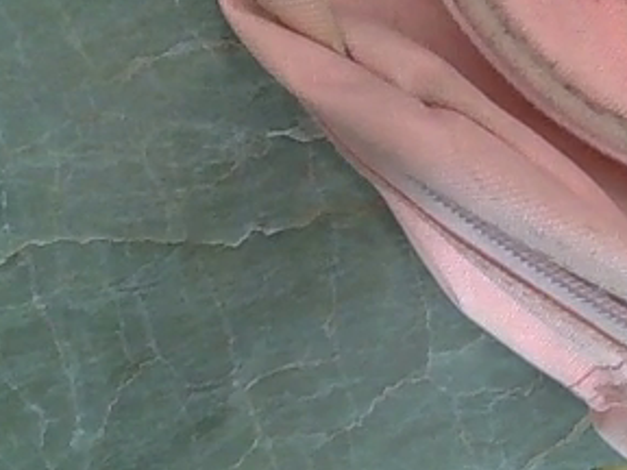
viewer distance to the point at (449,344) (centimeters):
20.3
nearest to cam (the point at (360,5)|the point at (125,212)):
point at (360,5)
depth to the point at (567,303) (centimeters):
13.3
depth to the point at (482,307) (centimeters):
15.3
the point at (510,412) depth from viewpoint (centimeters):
20.7
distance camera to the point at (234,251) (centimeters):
19.6
